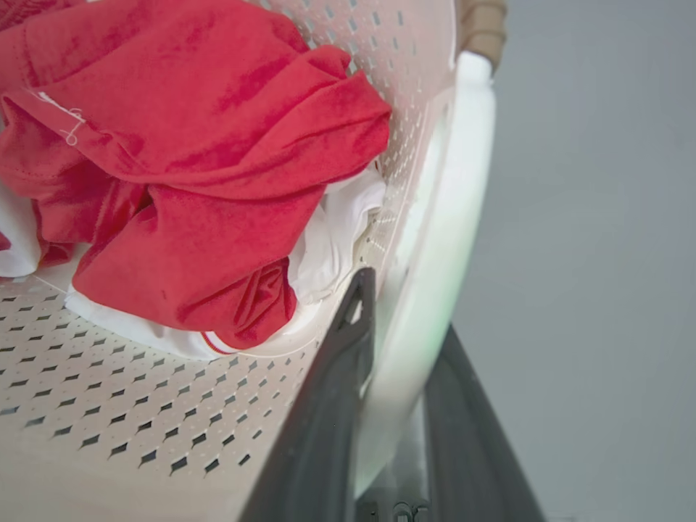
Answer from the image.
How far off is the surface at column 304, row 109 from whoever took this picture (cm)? 16.8 centimetres
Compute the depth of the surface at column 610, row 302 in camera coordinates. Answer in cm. 30.0 centimetres
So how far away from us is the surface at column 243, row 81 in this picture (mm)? 178 millimetres
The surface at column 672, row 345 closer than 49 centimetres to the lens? yes
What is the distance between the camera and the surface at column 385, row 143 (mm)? 181 millimetres
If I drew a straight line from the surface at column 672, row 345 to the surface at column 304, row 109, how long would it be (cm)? 37.1 centimetres
